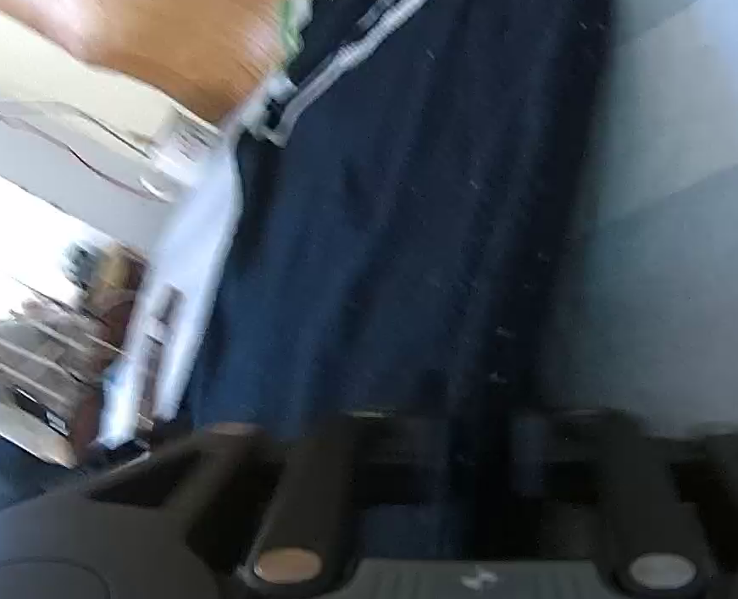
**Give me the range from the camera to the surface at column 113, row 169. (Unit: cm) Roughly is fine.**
101 cm.

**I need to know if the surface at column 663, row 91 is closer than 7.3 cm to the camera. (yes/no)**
No.

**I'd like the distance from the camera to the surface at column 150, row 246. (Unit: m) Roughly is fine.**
1.02 m.

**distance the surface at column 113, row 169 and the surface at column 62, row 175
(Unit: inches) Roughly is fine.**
4 in.

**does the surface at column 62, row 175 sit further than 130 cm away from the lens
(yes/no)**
No.

